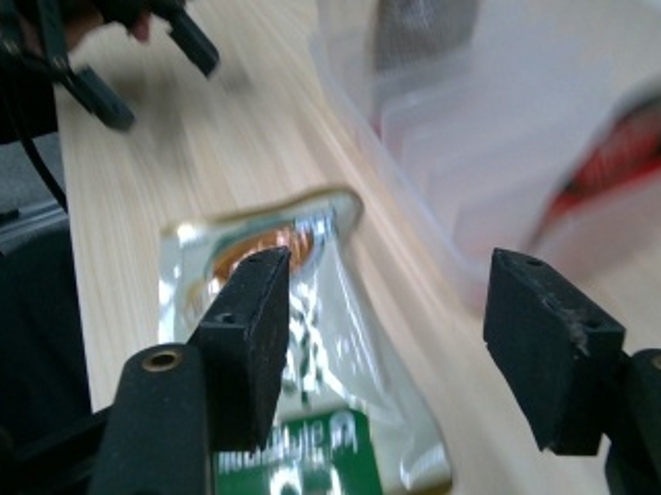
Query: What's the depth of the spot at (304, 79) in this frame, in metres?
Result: 0.363 metres
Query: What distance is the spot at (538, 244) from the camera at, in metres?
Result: 0.171 metres
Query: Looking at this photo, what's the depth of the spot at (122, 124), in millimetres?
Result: 277 millimetres
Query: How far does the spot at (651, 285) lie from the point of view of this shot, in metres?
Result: 0.227 metres
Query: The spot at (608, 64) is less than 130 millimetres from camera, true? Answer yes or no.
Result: no
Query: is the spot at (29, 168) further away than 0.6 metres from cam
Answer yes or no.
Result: yes
